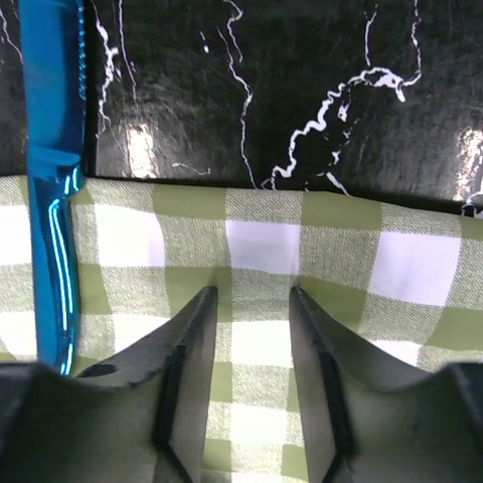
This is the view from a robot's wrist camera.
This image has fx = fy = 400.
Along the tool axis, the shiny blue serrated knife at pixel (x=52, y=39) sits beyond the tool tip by 4.0 cm.
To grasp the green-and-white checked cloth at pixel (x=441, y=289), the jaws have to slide right.
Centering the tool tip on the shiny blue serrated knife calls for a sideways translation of 5.8 cm left.
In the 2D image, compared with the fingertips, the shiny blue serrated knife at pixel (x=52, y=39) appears higher.
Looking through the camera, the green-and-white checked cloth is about 13.0 cm away.
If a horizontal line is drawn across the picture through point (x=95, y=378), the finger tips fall above it.
